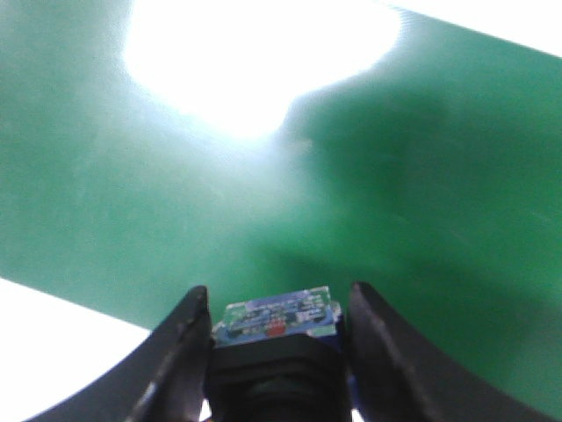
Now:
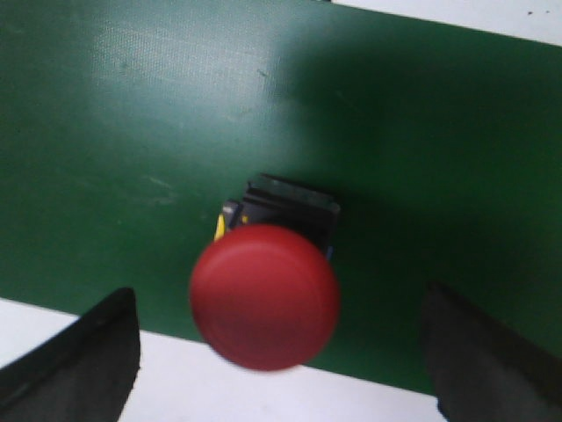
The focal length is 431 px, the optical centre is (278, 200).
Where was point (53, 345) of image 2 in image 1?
on the gripper
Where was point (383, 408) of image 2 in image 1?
out of view
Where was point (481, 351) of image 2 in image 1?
on the gripper
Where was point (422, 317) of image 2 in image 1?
on the gripper
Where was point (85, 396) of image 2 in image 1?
on the gripper
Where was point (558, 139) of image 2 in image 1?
out of view
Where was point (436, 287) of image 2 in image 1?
on the gripper
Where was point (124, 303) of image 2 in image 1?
on the gripper
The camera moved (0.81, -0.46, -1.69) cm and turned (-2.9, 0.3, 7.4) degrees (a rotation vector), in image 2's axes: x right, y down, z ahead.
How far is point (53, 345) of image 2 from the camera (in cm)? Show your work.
Same point in image 1: it moves with the camera, so can't triangulate
Estimated depth: about 8.4 cm
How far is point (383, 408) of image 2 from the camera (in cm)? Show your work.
Same point in image 1: out of view, so can't triangulate
Estimated depth: about 27.5 cm
